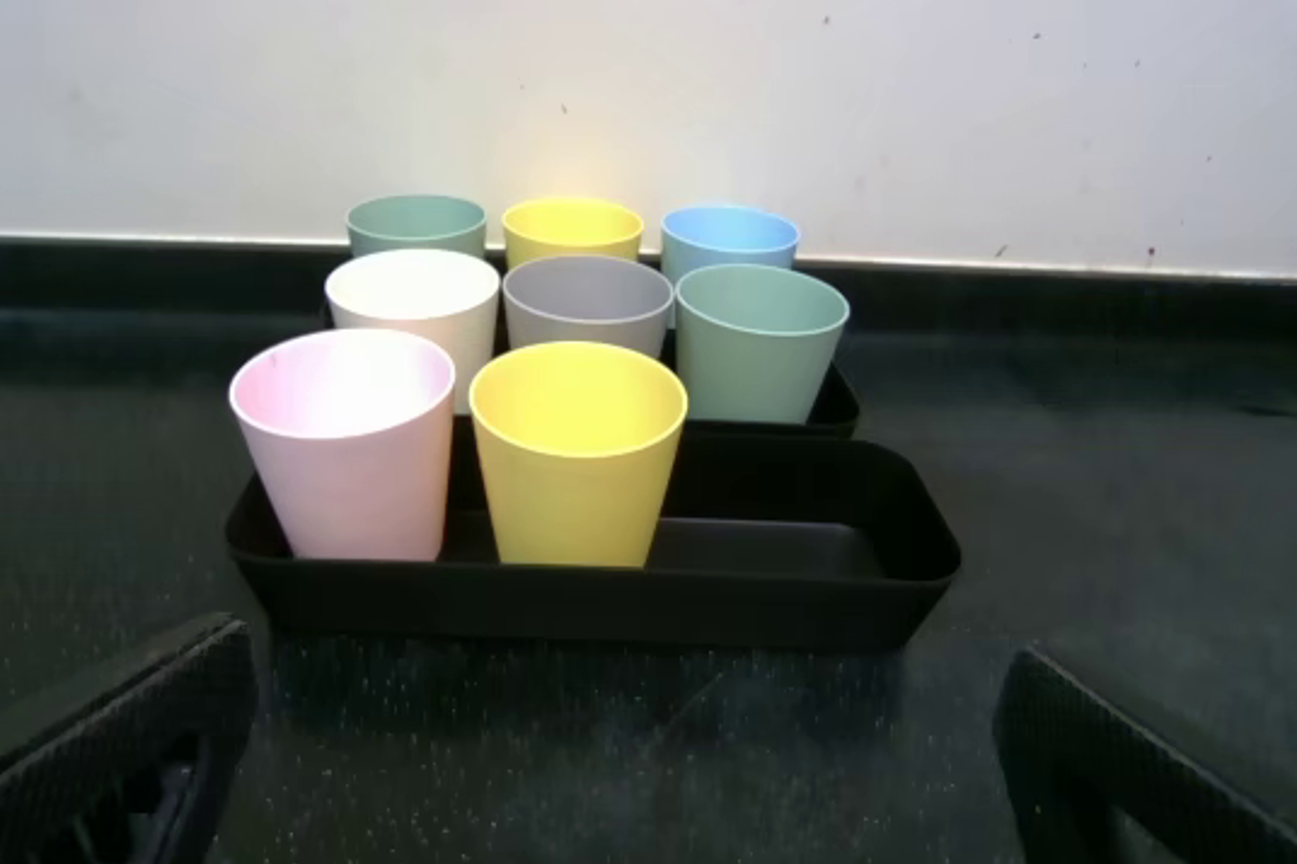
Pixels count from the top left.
Suppose someone exchanges the positions of the yellow cup @ (579, 402) and the pink cup @ (342, 395); where would the pink cup @ (342, 395) sit relative to the yellow cup @ (579, 402) in the photo, right or left?
Answer:
right
If this photo were rotated 90 degrees clockwise, would the pink cup @ (342, 395) end up below or above the yellow cup @ (579, 402)?
Answer:
above
